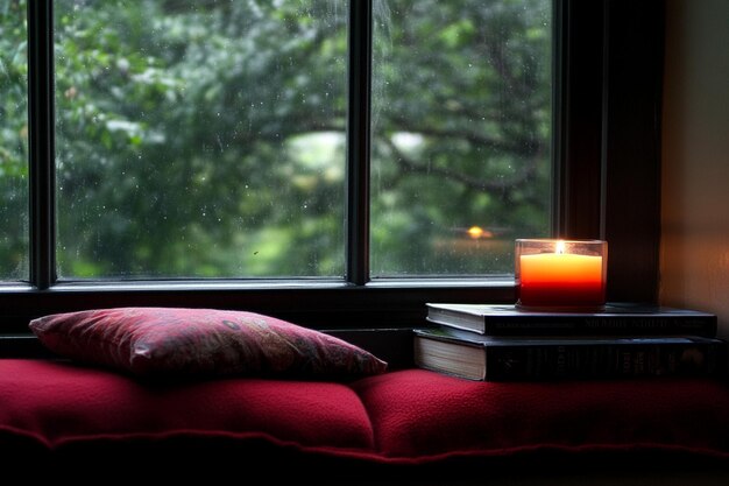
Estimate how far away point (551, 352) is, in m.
1.556
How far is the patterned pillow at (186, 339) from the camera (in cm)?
151.3
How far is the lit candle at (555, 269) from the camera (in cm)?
163.8
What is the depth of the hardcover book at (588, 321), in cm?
159.0
